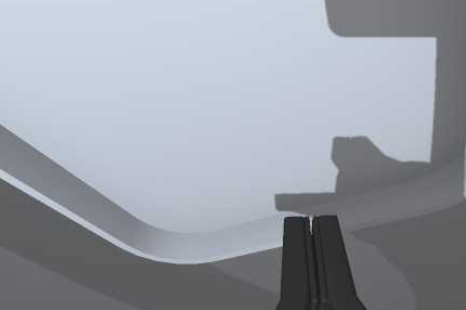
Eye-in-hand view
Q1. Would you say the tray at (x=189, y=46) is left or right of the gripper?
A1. The answer is left.

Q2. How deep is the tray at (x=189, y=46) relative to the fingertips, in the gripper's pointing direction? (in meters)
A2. About 0.083 meters, forward only.

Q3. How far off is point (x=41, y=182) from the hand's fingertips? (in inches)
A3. About 6.9 inches.

